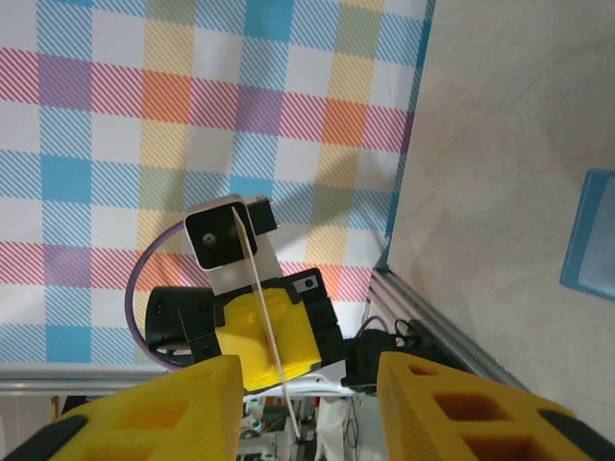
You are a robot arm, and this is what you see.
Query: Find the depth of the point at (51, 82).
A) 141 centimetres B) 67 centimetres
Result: B)
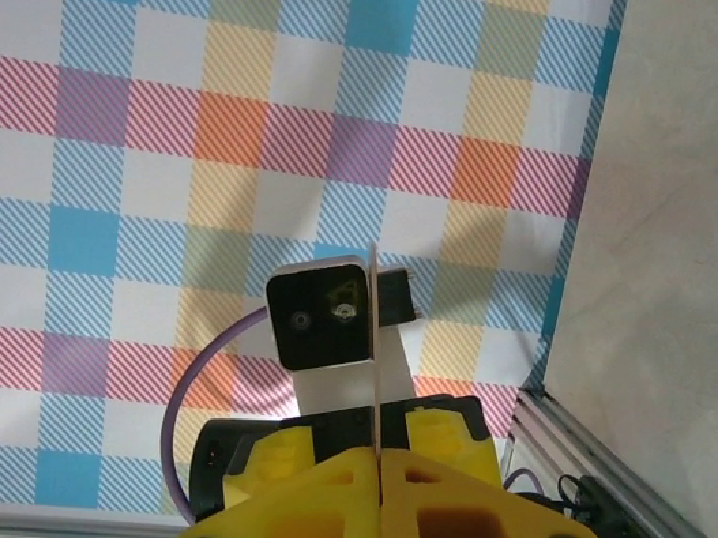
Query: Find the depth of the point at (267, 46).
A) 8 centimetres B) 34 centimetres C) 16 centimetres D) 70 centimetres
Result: D)
